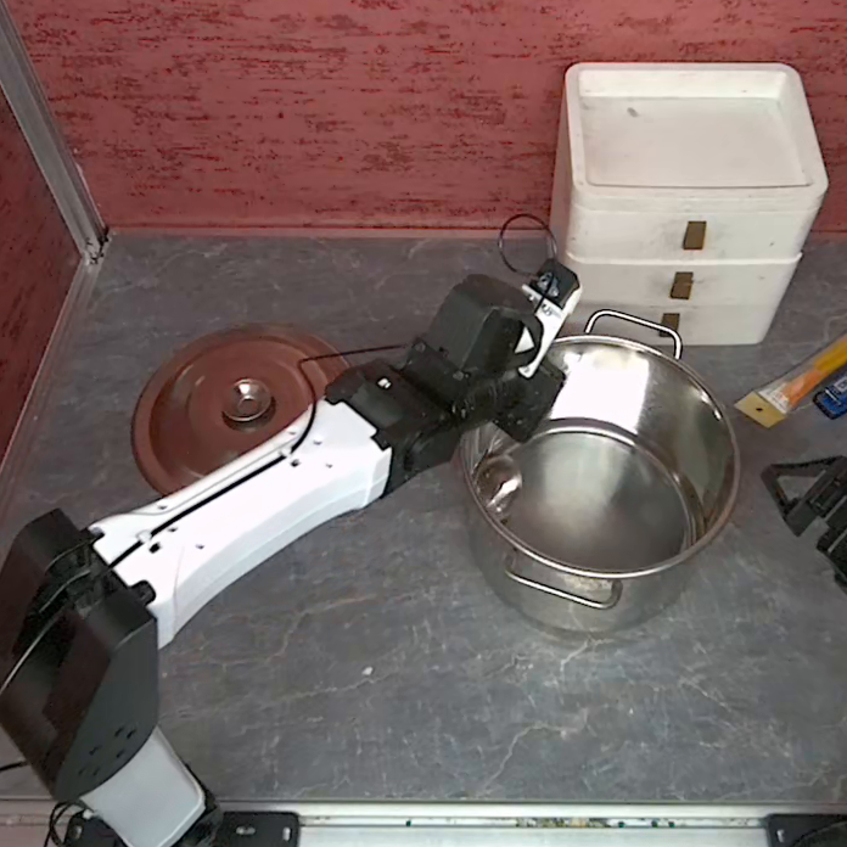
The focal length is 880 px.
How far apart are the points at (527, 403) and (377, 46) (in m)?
0.520
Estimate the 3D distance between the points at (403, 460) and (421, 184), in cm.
68.2
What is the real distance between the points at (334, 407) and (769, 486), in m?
0.348
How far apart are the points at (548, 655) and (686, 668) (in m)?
0.136
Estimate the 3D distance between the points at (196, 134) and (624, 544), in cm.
73.8
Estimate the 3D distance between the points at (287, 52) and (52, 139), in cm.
33.1
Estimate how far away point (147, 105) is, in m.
1.108
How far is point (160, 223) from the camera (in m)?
1.267
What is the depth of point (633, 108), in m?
1.034
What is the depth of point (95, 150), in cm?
116.1
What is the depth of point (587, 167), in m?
0.950
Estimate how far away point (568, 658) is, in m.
0.868
